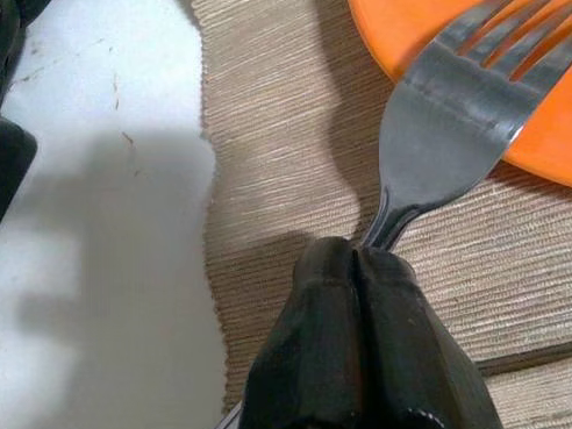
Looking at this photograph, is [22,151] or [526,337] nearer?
[526,337]

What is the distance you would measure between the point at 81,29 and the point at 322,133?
0.142 metres

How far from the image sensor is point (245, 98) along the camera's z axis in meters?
0.164

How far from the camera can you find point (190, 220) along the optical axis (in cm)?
16.3

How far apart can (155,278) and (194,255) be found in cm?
1.8

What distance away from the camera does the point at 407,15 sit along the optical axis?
0.424ft

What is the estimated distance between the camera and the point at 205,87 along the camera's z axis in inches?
6.91

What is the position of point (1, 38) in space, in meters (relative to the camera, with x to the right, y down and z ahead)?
(-0.121, -0.075, 0.210)

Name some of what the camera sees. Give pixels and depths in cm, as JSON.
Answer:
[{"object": "metal fork", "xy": [460, 130], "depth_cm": 11.0}]

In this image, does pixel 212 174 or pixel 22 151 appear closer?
pixel 212 174

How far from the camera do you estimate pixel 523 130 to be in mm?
109

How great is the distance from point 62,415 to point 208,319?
0.069 metres

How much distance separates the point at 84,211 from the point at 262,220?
0.279 feet

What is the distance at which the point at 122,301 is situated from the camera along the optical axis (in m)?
0.169

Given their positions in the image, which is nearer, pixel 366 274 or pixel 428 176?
pixel 366 274

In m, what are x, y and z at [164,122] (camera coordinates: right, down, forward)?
(-0.046, -0.034, 0.182)

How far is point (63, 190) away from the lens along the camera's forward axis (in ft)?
0.656

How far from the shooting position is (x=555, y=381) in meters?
0.099
